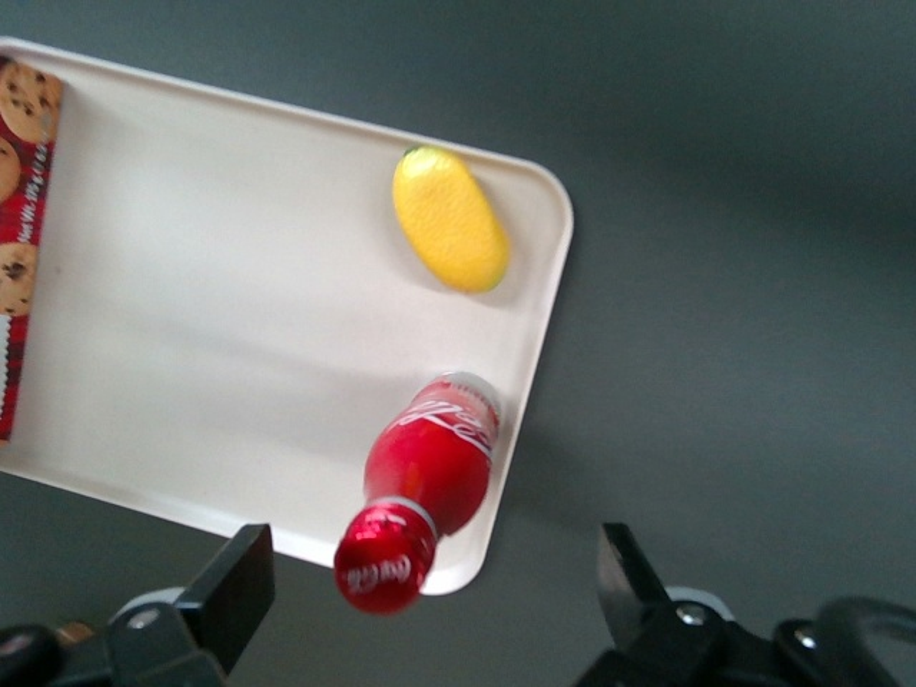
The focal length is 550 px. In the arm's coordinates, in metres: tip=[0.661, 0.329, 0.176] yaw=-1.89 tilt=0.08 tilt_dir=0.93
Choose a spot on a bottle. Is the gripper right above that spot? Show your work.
Bottle: pixel (427, 481)
Spot straight below the gripper: (453, 460)
Error right in the image ~ -0.009 m
Error up in the image ~ -0.003 m
Image right, in the arm's axes = (cos(yaw), sin(yaw)) = (cos(-1.89), sin(-1.89)) = (-0.314, -0.949)
Image up, in the arm's axes = (-sin(yaw), cos(yaw)) = (0.949, -0.314)
Move = error right * image right + error up * image up = -0.009 * (-0.314, -0.949) + (-0.003) * (0.949, -0.314) = (0.000, 0.009) m
Goal = tip + move = (0.661, 0.329) + (0.000, 0.009) = (0.661, 0.338) m
Length of the move = sqrt(0.000**2 + 0.009**2) = 0.009 m
Lined up (within 0.02 m)? 0.009 < 0.02, so yes
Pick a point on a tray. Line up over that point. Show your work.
Tray: pixel (213, 329)
Spot straight below the gripper: (453, 460)
Error right in the image ~ -0.165 m
Error up in the image ~ 0.046 m
Image right, in the arm's axes = (cos(yaw), sin(yaw)) = (cos(-1.89), sin(-1.89)) = (-0.314, -0.949)
Image up, in the arm's axes = (-sin(yaw), cos(yaw)) = (0.949, -0.314)
Move = error right * image right + error up * image up = -0.165 * (-0.314, -0.949) + 0.046 * (0.949, -0.314) = (0.095, 0.142) m
Goal = tip + move = (0.661, 0.329) + (0.095, 0.142) = (0.756, 0.471) m
Length of the move = sqrt(0.095**2 + 0.142**2) = 0.171 m
Lined up before moving (within 0.02 m)? 0.171 >= 0.02, so no
